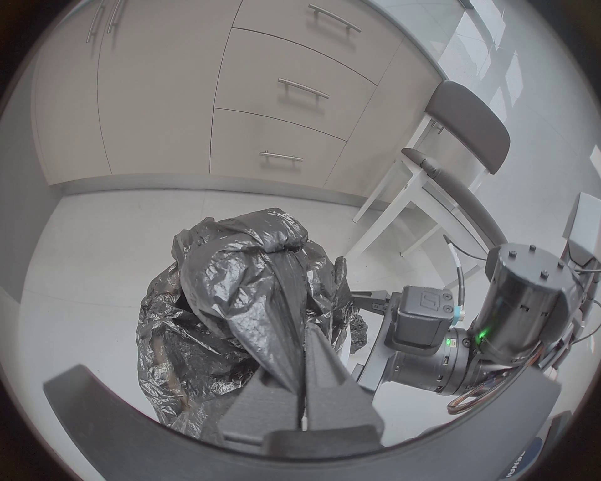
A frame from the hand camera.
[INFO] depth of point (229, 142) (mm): 427
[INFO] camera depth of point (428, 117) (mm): 412
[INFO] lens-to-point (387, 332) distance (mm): 110
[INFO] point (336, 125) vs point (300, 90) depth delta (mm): 113
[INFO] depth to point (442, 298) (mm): 77
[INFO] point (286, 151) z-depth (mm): 509
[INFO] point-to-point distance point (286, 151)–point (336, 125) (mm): 190
